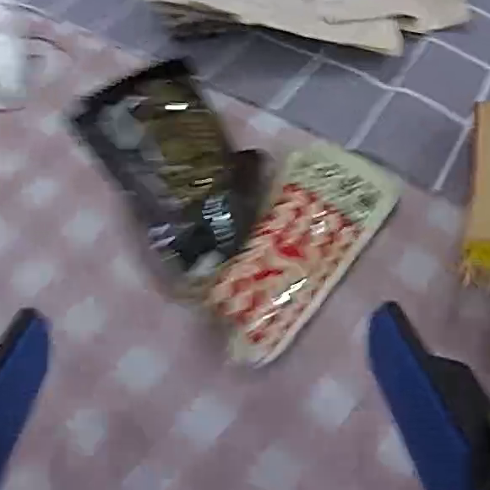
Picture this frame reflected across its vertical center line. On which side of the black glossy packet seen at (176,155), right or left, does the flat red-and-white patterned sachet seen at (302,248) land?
left
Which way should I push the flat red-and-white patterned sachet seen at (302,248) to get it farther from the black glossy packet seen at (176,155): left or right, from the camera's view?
right
